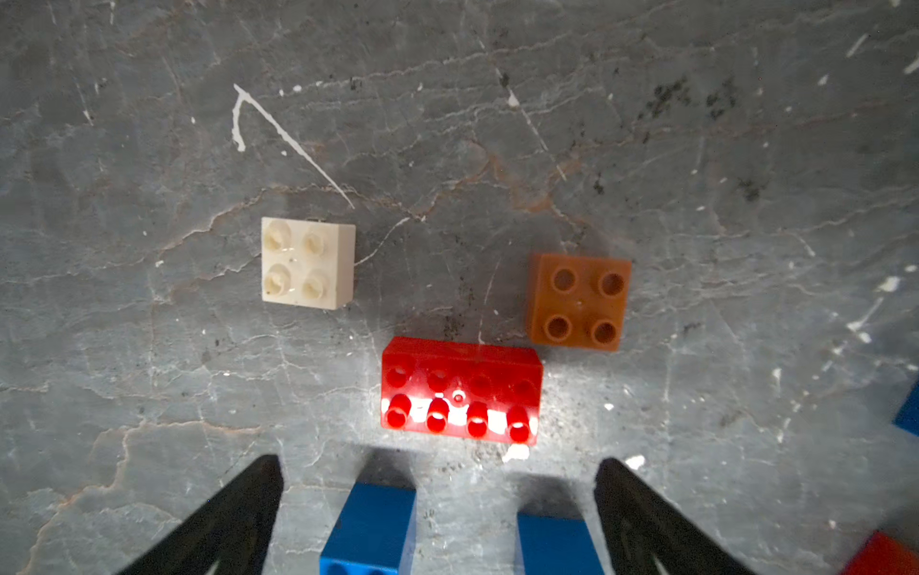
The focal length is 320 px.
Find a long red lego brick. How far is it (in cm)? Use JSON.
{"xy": [461, 390], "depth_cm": 12.7}
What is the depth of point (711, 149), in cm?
12.1
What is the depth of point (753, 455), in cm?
13.7
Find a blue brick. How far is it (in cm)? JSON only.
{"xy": [556, 549], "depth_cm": 13.7}
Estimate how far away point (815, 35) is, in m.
0.112
